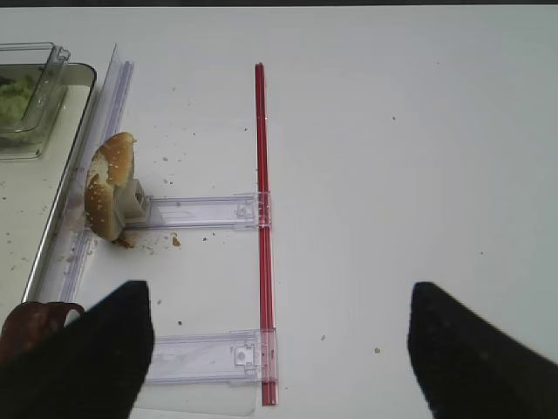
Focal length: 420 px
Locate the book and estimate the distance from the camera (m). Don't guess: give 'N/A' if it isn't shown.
N/A
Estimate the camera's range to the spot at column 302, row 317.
0.348 metres.
